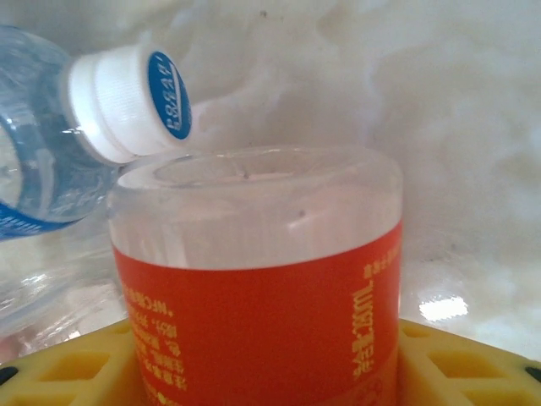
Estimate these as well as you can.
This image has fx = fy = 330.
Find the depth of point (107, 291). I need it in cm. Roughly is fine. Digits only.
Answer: 15
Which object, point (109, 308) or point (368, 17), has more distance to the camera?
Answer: point (109, 308)
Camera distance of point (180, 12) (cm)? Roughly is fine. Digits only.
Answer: 12
